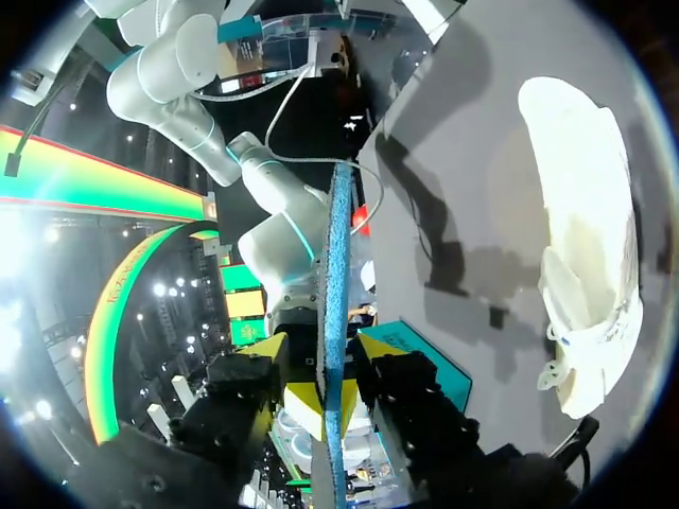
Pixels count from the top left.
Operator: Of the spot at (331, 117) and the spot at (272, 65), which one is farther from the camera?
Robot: The spot at (272, 65).
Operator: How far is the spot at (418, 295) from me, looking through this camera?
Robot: 53 cm.
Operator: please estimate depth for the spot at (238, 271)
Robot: 679 cm.
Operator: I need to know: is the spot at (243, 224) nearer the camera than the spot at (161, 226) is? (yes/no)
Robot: Yes.
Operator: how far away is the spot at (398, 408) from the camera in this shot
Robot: 6 cm.
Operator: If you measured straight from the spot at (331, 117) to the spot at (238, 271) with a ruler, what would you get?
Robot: 584 cm.
